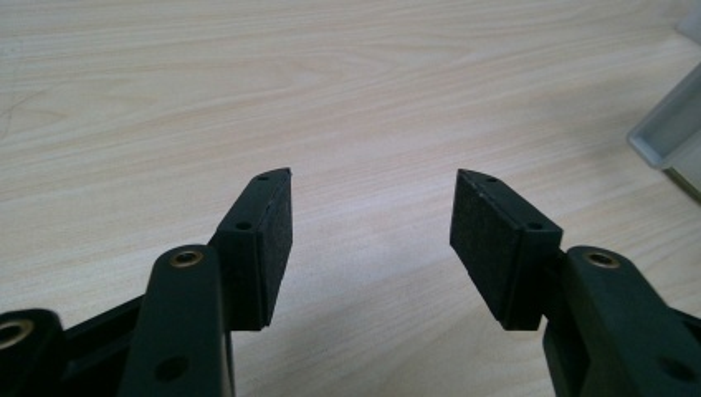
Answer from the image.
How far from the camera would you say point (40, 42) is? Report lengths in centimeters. Approximately 20.6 centimeters
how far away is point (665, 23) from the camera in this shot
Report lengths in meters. Approximately 0.292 meters
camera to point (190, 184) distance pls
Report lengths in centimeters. Approximately 15.6 centimeters
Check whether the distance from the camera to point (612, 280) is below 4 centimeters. No
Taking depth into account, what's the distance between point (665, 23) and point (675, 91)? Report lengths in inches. Approximately 8.6 inches
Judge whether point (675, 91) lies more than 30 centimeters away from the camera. No
